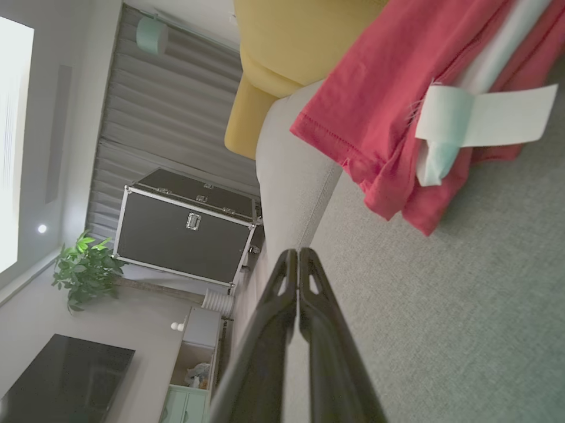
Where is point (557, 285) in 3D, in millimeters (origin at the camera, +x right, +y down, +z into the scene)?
(113, 30, 109)

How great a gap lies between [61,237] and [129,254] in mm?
1725

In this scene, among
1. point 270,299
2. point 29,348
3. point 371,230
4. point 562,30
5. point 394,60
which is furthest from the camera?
point 29,348

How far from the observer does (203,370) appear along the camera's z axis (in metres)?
2.589

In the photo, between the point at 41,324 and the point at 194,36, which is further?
the point at 194,36

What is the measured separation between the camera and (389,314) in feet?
0.630

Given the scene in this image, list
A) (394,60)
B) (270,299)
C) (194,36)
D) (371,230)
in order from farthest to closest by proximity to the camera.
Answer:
(194,36)
(371,230)
(394,60)
(270,299)

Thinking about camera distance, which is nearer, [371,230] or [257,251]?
[371,230]

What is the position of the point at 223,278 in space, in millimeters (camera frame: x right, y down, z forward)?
(-589, 669, 2876)

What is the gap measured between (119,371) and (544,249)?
306.7 centimetres

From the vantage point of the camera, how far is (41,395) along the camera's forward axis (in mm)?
2033

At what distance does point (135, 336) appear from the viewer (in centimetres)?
287.6

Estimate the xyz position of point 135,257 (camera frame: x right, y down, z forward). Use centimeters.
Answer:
(-137.4, 43.4, 272.8)

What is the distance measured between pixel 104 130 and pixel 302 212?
11.864ft

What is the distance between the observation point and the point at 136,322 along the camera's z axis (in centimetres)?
303.9

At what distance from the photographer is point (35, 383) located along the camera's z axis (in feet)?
6.892

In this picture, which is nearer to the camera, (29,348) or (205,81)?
(29,348)

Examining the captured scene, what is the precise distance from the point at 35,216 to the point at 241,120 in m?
2.540

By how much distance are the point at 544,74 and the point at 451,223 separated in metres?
0.084

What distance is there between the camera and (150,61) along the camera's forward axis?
3.267m

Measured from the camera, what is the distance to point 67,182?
3.538 m

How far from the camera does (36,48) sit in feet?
8.477

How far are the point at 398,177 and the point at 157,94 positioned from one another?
3732 mm
